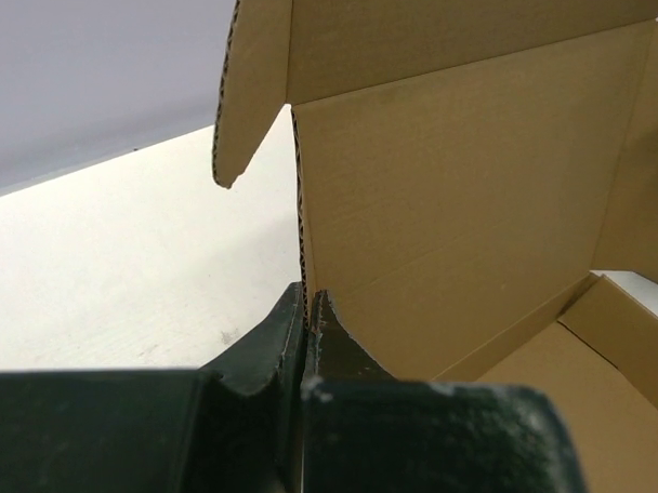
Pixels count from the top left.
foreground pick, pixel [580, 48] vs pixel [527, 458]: pixel [527, 458]
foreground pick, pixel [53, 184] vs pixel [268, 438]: pixel [268, 438]
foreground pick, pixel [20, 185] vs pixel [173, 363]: pixel [173, 363]
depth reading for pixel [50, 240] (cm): 39
